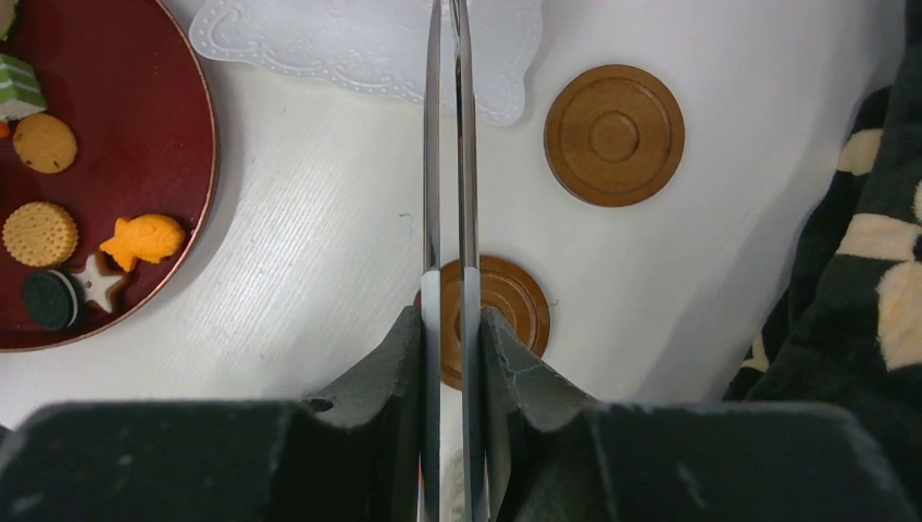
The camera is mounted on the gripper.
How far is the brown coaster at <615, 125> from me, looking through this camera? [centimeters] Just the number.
36.4

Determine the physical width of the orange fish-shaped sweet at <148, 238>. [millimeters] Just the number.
33

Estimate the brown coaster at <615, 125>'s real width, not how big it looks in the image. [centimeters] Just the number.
10.8

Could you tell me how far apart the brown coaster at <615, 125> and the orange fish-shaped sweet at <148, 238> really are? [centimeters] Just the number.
36.1

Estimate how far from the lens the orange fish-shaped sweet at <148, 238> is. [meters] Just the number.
0.341

